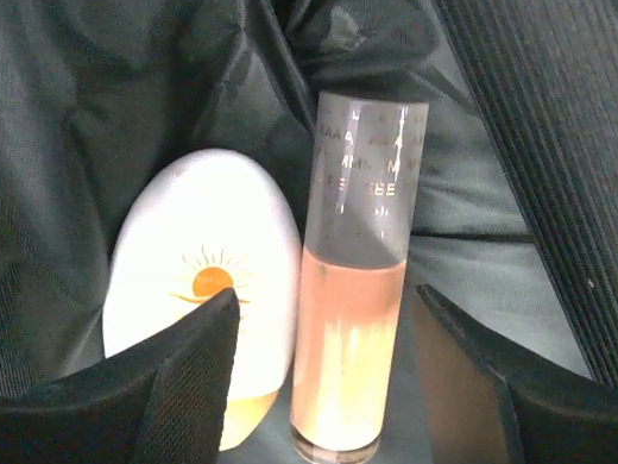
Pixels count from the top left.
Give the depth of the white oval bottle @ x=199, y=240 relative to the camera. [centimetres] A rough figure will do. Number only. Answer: 15
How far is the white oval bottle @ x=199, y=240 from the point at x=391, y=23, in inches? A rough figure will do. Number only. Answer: 3
